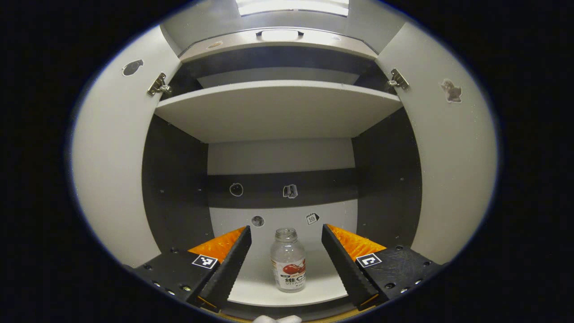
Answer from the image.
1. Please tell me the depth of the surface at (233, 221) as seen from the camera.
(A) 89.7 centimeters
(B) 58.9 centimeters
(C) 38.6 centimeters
C
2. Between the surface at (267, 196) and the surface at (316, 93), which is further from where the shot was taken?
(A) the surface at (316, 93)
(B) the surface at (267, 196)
B
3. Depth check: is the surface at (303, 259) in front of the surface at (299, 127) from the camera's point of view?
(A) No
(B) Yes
B
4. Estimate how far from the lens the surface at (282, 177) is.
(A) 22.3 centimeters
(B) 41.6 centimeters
B
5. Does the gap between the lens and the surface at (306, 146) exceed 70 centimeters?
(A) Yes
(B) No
B
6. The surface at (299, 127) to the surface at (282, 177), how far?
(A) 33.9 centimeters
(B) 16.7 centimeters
B
